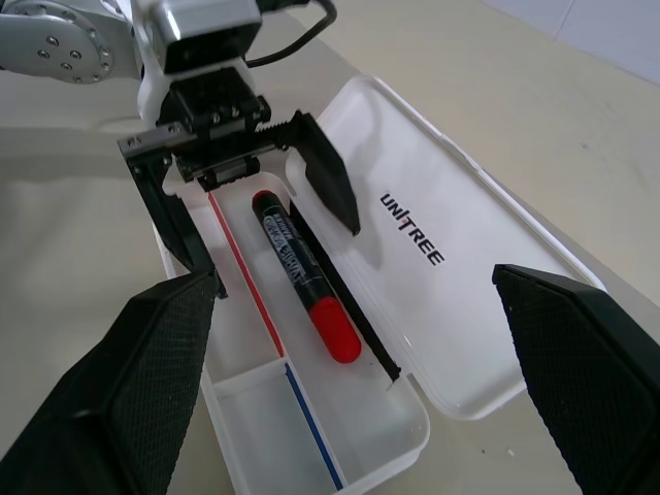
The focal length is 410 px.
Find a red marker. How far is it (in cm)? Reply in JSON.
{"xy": [326, 314], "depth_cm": 21.0}
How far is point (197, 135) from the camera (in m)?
0.183
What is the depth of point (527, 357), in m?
0.087
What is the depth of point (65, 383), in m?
0.059
